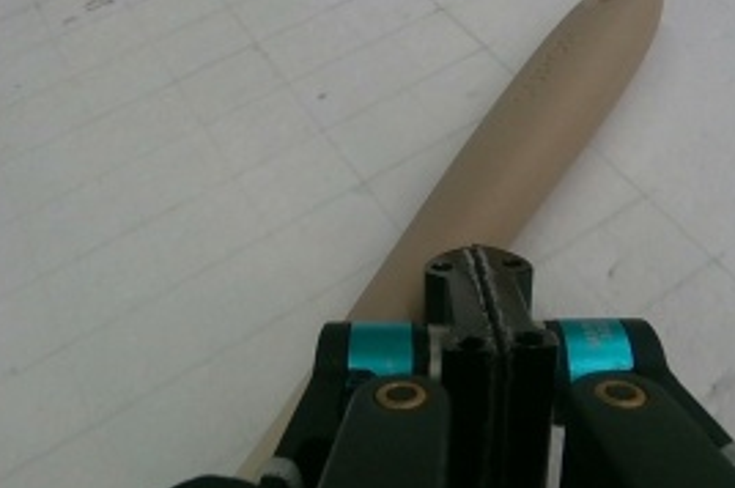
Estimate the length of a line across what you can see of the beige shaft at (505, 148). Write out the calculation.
Actual span: about 1.8 cm
Edges: (477, 127), (552, 182)
Span in the image = sqrt((552 - 477)^2 + (182 - 127)^2) = 93 px
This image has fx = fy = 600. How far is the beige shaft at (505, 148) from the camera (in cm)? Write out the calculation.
Distance from the camera = focal length * actual span / span in the image = 600 * 1.8 / 93 = 11.6 cm
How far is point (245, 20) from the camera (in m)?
0.166
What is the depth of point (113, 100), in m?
0.155
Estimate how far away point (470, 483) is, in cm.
7.5
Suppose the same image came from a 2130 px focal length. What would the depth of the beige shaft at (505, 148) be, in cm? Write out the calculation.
Distance from the camera = focal length * actual span / span in the image = 2130 * 1.8 / 93 = 41.2 cm
